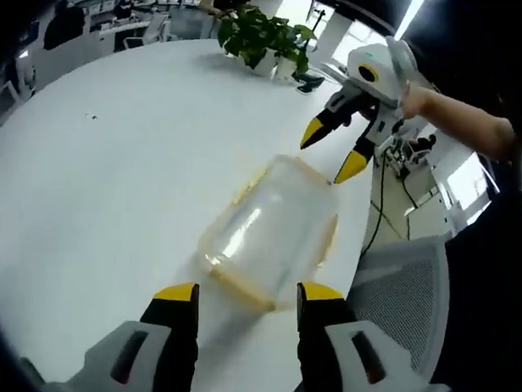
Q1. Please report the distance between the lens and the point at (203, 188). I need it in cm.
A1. 24.7 cm.

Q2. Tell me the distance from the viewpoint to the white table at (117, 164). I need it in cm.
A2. 20.9 cm.

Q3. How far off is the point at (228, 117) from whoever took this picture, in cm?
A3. 35.8 cm.

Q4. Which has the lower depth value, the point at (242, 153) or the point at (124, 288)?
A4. The point at (124, 288).

